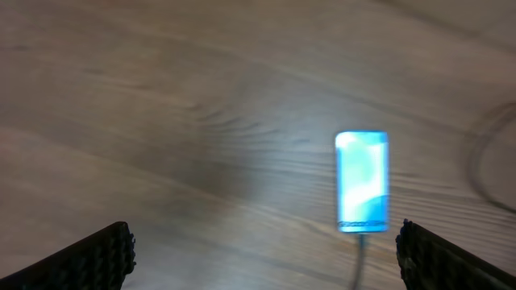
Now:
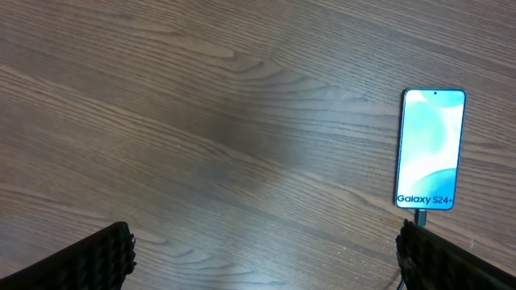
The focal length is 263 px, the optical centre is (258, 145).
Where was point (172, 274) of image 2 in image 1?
out of view
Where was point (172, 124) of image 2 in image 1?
[139, 167]
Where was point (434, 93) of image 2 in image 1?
[363, 134]
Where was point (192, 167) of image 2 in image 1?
[157, 207]
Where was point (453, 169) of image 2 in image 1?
[382, 196]
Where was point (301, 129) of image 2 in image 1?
[257, 167]
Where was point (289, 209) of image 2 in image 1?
[248, 241]
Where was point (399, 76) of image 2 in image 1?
[334, 122]
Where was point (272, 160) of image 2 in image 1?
[231, 196]
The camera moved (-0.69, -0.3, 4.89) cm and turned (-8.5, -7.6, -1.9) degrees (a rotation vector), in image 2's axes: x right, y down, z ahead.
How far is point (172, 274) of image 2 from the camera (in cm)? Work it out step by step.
Same point in image 1: out of view, so can't triangulate
Estimated depth ≈ 38.8 cm
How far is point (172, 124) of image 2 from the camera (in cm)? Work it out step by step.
Same point in image 1: (139, 167)
Lens distortion: small
With the camera's turn undone = (139, 167) rotated by (8.5, 7.6, 1.9) degrees = (179, 125)
Disparity in x = 179 − 172 = 7 px, too small to triangulate
Estimated depth ≈ 36.1 cm
